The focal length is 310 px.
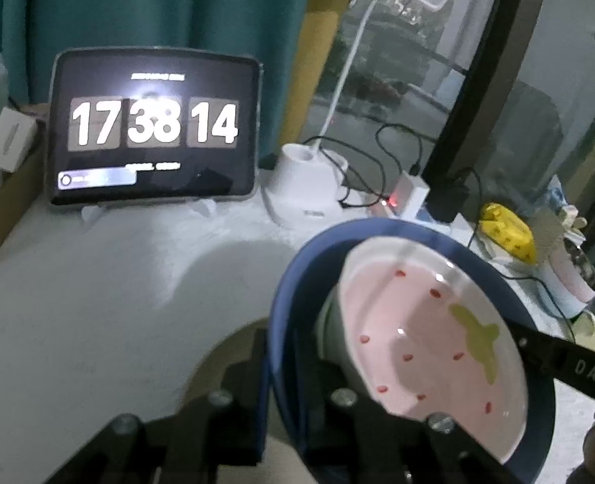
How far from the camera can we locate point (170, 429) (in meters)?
0.065

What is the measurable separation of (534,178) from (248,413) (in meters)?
0.928

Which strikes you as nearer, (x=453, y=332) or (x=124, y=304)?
(x=453, y=332)

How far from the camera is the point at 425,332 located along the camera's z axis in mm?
166

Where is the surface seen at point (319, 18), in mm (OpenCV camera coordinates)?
(29, -265, 299)

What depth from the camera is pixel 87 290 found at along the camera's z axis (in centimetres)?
21.7

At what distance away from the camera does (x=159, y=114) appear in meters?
0.294

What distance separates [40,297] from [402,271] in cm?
27.7

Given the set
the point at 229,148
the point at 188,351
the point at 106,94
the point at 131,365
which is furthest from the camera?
the point at 229,148

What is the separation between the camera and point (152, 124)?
29.2 cm

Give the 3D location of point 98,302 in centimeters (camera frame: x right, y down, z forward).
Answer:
(-16.3, 4.8, 21.4)

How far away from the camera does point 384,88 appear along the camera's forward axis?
20.43 inches

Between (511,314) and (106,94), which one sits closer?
(511,314)

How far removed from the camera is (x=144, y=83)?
0.905 feet

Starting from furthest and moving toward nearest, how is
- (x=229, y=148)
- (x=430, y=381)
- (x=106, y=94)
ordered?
(x=229, y=148) > (x=106, y=94) > (x=430, y=381)

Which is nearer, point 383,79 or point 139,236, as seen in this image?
point 139,236

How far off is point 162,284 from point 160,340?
5.6 cm

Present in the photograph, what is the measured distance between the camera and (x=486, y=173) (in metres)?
0.643

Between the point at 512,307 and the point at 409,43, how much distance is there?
1.655 ft

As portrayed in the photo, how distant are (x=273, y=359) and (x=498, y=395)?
11.8 centimetres

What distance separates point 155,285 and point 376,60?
50.8 centimetres

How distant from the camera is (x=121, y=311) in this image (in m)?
0.216

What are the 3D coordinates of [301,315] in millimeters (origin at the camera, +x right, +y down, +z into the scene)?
(2, 33, 138)
